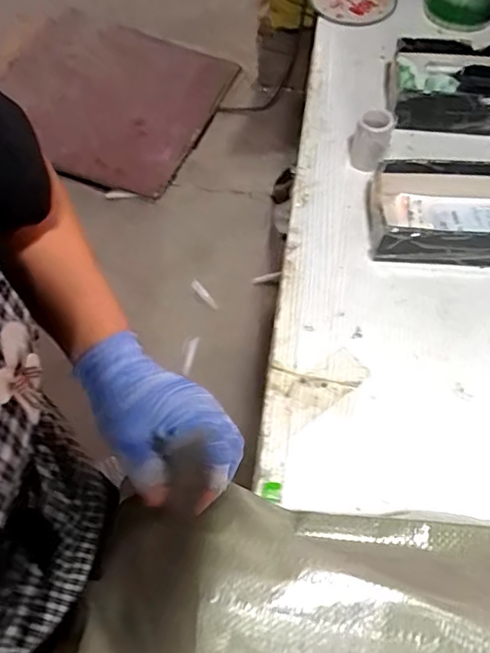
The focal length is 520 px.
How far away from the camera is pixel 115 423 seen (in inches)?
14.40

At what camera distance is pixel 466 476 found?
47.6 centimetres

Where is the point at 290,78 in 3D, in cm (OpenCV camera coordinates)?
(16.5, -90.1, 196.0)

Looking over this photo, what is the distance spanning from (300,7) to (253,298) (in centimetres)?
98.5

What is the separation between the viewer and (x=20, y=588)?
0.462 metres

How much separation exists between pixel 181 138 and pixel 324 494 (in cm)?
175.3

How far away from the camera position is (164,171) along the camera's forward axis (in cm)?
179.6

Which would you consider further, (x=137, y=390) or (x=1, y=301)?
(x=137, y=390)

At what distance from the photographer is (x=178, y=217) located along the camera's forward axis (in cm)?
168.2

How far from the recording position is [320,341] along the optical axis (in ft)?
1.775

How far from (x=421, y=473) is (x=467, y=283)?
0.223 m

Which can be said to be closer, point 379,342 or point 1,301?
point 1,301

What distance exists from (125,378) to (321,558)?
187 mm

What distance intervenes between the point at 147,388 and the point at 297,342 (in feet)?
0.690

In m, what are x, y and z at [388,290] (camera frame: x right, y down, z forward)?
(0.155, -0.039, 0.571)

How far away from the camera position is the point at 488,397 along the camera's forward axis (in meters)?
0.511

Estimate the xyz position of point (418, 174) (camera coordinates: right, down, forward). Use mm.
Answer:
(198, -174, 608)

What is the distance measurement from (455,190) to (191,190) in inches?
49.41

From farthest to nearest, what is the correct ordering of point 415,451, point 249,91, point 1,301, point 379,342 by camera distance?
point 249,91 → point 379,342 → point 415,451 → point 1,301

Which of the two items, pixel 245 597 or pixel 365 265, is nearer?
pixel 245 597

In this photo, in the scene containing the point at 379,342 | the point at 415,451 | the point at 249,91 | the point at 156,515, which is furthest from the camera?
the point at 249,91

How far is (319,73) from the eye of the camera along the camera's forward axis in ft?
2.408

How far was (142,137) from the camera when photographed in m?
1.855
